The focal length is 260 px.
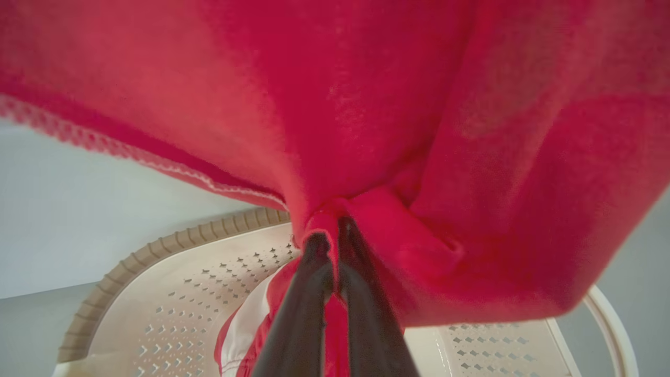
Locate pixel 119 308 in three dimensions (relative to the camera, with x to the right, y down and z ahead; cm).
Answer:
(-13.5, 6.8, 15.1)

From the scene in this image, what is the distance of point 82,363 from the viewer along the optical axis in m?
0.128

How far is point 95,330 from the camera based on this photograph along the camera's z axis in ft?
0.449

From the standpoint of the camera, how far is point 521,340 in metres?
0.176

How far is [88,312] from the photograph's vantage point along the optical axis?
132mm

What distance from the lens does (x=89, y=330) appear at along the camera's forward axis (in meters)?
0.134

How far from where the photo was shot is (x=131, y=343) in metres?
0.156

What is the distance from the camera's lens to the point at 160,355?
170mm

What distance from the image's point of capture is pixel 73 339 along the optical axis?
12.4 cm

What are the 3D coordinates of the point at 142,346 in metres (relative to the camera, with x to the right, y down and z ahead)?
(-0.129, 0.099, 0.162)

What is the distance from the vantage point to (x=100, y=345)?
0.139 meters
